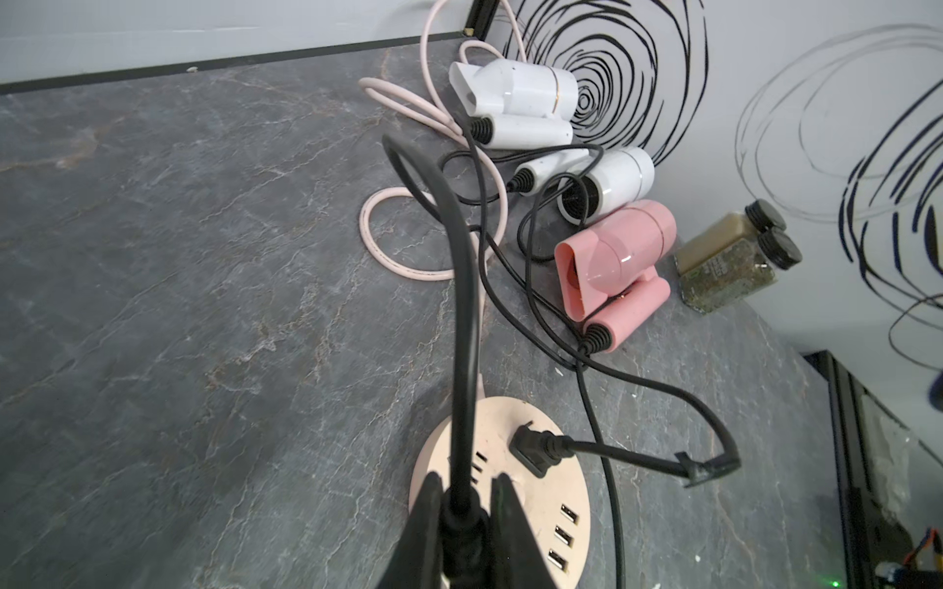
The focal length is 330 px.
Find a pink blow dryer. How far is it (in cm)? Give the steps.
Position in the image: (607, 258)
Edges: (596, 223), (649, 316)
Span in pixels = √((649 - 596)² + (316 - 223)²) = 107 px
Actual span ≈ 10.3 cm
Depth = focal length × actual span / span in pixels = 330 × 10.3 / 107 = 31.8 cm
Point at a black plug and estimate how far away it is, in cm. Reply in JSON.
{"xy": [538, 448], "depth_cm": 19.2}
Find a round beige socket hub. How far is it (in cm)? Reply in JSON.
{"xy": [555, 497], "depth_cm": 20.3}
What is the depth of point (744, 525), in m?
0.29
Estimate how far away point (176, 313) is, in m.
0.19
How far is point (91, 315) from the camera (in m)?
0.18
